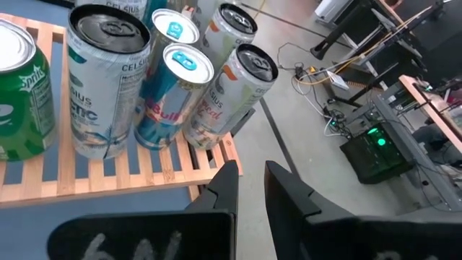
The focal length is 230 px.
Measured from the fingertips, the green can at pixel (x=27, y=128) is twenty centimetres away.
